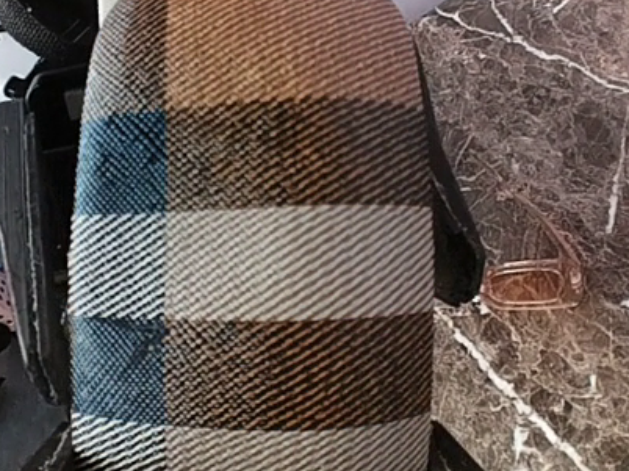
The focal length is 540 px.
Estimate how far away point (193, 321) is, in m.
0.07
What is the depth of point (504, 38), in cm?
47.8
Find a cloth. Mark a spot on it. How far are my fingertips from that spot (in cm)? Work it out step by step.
Where the fingertips would meet: at (248, 453), depth ≈ 9.4 cm
Cloth: at (252, 251), depth ≈ 7.4 cm
Ahead = object depth − fingertip depth = 7.4 − 9.4 = -2.0 cm
Right of the fingertips ≈ 0.0 cm
Down from the fingertips ≈ -4.2 cm
Distance = √(ahead² + right² + down²) = √((-2.0)² + 0.0² + (-4.2)²) = 4.7 cm
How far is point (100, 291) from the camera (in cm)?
7.8
